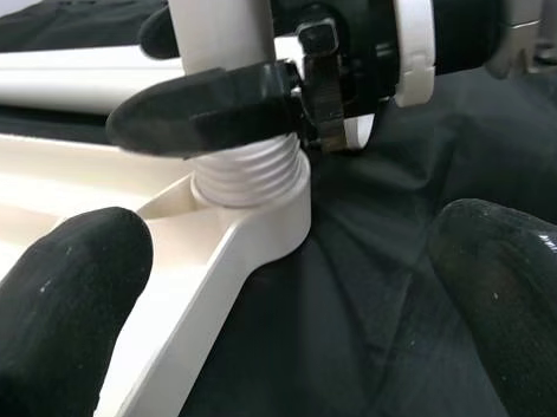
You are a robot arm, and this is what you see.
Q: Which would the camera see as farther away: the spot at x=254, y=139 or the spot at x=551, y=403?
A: spot at x=254, y=139
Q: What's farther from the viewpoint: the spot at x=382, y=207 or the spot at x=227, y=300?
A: spot at x=382, y=207
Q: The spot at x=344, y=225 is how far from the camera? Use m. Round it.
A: 0.24
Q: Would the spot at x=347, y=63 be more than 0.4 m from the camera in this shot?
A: No
